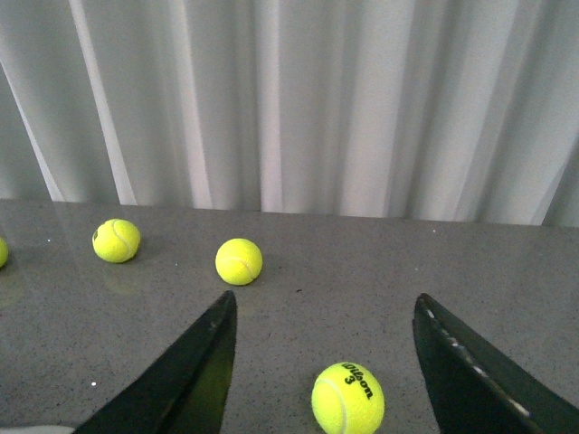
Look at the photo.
Q1. Depth of the spot at pixel <318, 409> from the viewer, in centimeters? No need to be exact.
A1. 33

Q2. Depth of the spot at pixel <51, 27> from the viewer, in centimeters? No need to be exact.
A2. 60

Q3. Depth of the spot at pixel <93, 226> from the viewer, in centimeters? No need to be exact.
A3. 67

Q4. Depth of the spot at pixel <160, 207> from the viewer, in centimeters? No need to be exact.
A4. 74

